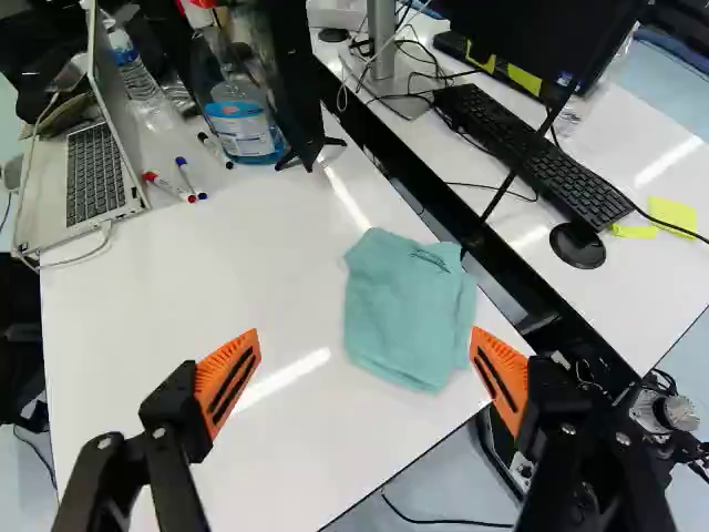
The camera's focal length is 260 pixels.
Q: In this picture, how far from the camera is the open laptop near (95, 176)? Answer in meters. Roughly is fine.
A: 0.49 meters
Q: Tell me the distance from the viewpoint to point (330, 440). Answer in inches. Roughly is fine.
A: 12 inches
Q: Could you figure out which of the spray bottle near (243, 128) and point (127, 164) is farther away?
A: The spray bottle near (243, 128)
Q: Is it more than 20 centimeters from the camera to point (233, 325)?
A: Yes
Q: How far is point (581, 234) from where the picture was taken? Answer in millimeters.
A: 441 millimeters
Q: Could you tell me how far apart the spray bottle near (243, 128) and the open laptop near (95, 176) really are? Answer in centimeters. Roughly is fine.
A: 31 centimeters
